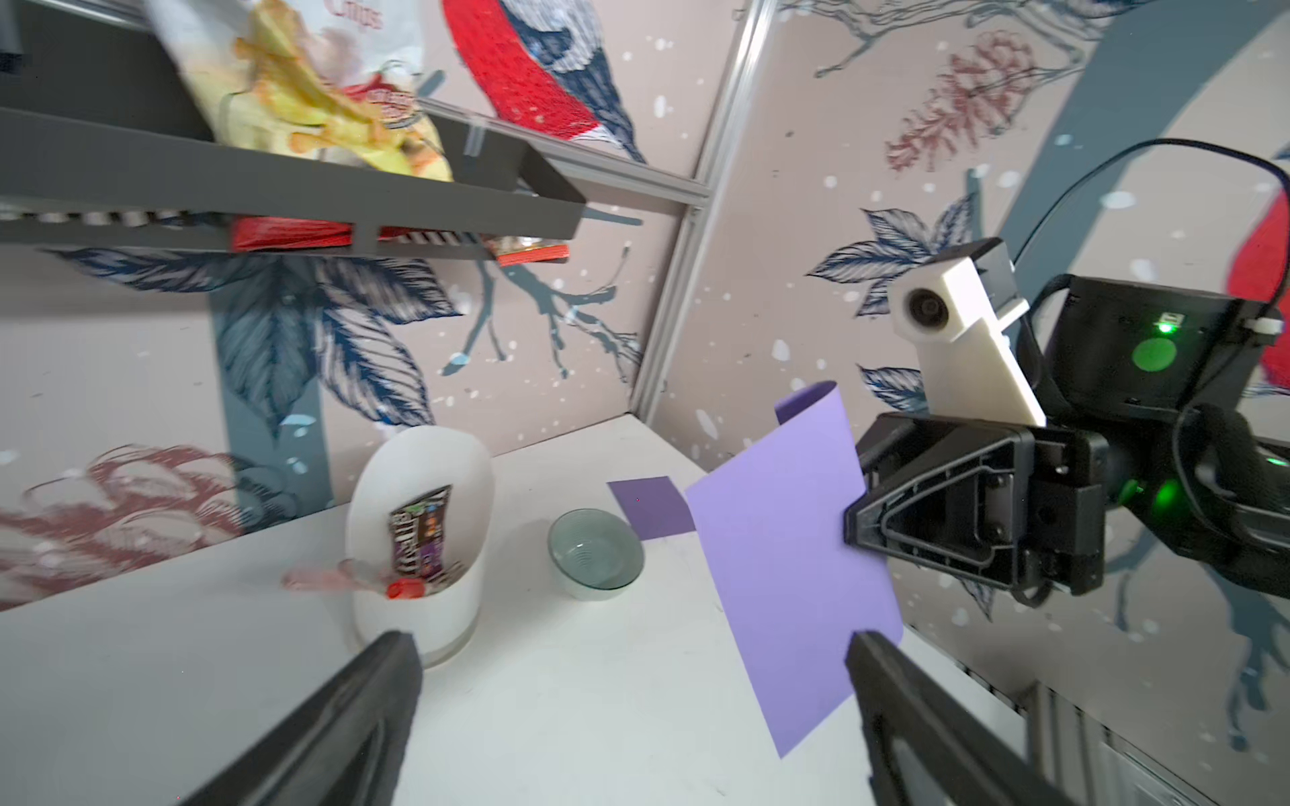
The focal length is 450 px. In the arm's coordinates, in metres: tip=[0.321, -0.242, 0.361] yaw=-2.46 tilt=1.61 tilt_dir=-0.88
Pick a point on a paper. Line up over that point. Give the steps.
Paper: at (803, 589)
Where the gripper would land: below the picture
Error right in the picture: about 0.078 m
Error up in the picture: about 0.068 m
Picture right, in the arm's axes = (cos(yaw), sin(yaw)) = (cos(-2.46), sin(-2.46)) = (-0.777, -0.630)
Picture up, in the arm's axes = (-sin(yaw), cos(yaw)) = (0.630, -0.777)
Move = error right * picture right + error up * picture up = 0.078 * (-0.777, -0.630) + 0.068 * (0.630, -0.777) = (-0.018, -0.102) m
Target = tip + move = (0.321, -0.242) + (-0.018, -0.102) = (0.303, -0.344) m
Length of the move = sqrt((-0.018)^2 + (-0.102)^2) = 0.104 m
Lined up before moving (within 0.02 m)? 0.104 >= 0.02, so no
